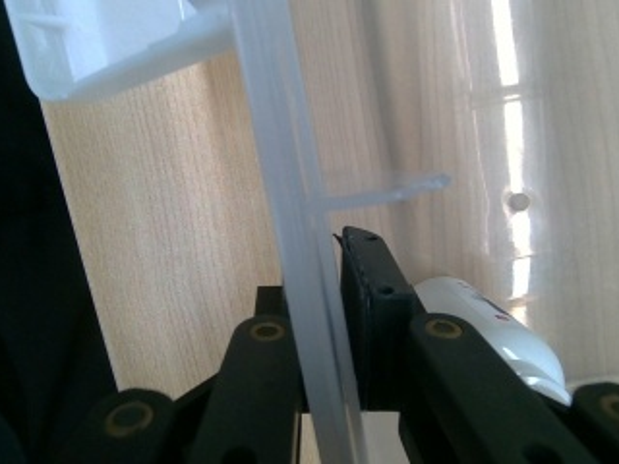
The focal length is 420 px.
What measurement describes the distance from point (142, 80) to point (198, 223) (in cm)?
7.8

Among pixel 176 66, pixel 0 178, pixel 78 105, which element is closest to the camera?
pixel 176 66

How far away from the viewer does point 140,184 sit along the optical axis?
14.6 centimetres

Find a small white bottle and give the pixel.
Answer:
(492, 329)

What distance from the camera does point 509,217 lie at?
0.493ft

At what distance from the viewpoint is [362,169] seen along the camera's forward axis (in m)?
0.146

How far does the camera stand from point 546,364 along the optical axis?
0.079 m

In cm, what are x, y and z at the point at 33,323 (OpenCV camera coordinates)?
(-13.1, 4.4, 19.4)

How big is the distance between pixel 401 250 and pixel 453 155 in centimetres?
3.7

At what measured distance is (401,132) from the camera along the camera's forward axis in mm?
145

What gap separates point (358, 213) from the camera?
0.486 feet

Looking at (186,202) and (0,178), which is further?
(0,178)

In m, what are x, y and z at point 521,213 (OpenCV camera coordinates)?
(0.074, -0.006, 0.150)

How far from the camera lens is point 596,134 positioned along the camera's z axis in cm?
14.6

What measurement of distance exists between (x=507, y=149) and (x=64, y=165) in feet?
0.505

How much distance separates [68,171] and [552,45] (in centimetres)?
17.0

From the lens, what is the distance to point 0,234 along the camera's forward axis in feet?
0.587

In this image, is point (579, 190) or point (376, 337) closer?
point (376, 337)
